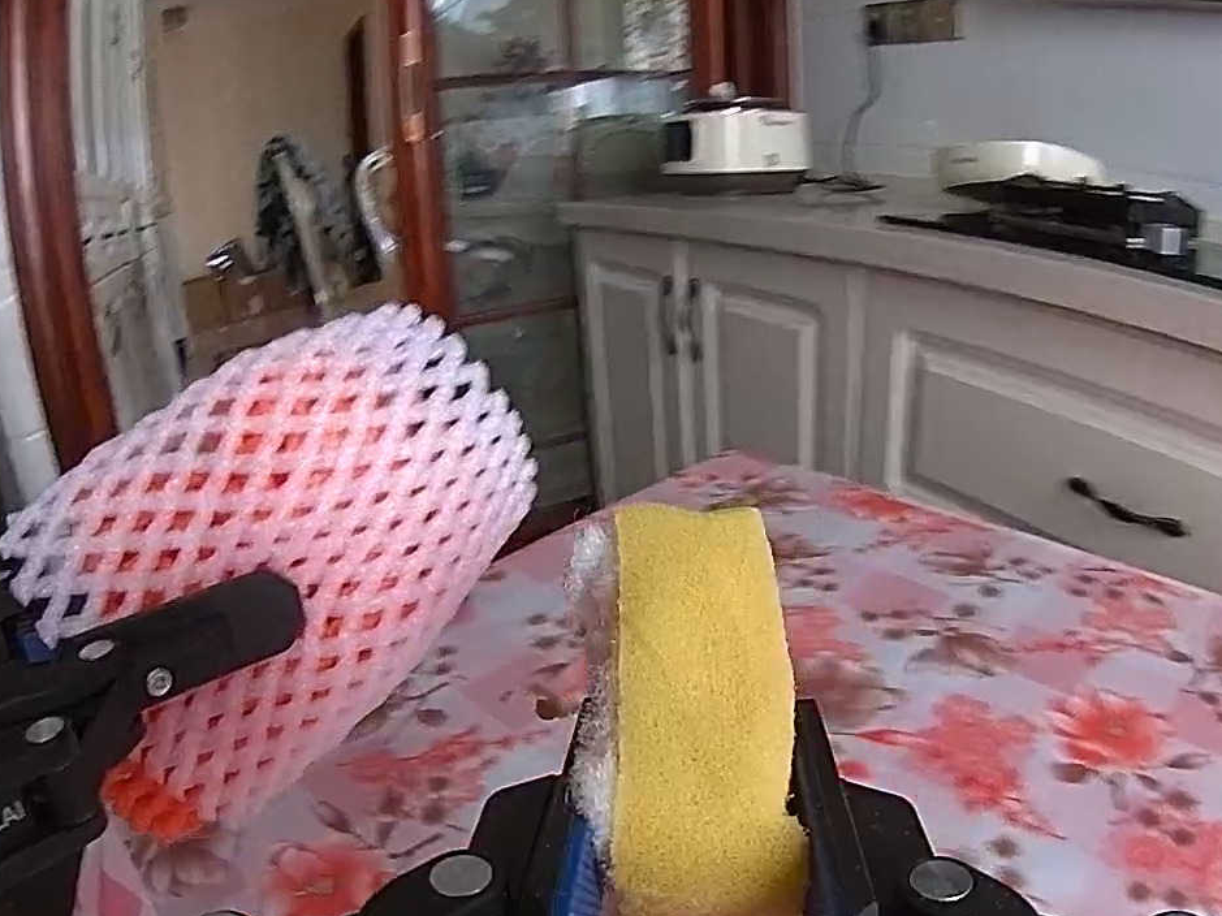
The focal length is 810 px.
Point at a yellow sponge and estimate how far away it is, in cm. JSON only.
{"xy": [706, 848], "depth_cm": 9.1}
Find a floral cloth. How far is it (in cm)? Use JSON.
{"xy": [1112, 737], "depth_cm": 38.7}
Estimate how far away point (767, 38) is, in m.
1.54
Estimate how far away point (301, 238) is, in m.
2.37
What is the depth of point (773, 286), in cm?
100.1
